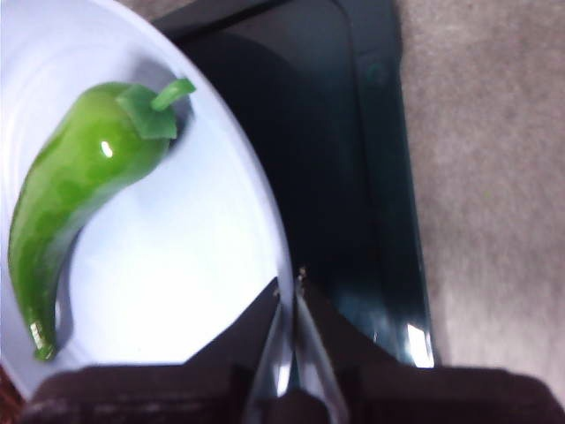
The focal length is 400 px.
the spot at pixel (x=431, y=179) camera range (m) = 0.121
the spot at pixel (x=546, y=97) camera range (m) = 0.104
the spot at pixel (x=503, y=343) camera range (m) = 0.121
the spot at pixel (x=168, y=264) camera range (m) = 0.173
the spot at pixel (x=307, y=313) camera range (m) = 0.103
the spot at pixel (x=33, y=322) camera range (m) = 0.201
